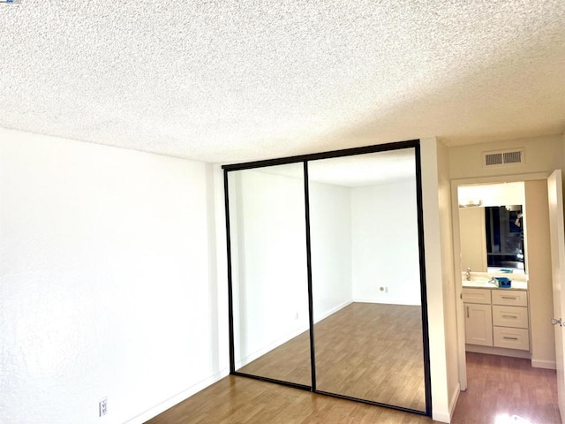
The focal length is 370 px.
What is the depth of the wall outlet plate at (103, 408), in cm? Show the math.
Opposite edges: (103, 399), (103, 416)
True size ≈ 13.3 cm
Size in the image = 416 - 399 = 17 px
Depth = focal length × true size / size in the image = 370 × 13.3 / 17 = 289.5 cm
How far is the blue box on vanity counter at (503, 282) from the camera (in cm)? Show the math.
Opposite edges: (494, 280), (511, 280)
True size ≈ 19.9 cm
Size in the image = 511 - 494 = 17 px
Depth = focal length × true size / size in the image = 370 × 19.9 / 17 = 433.1 cm
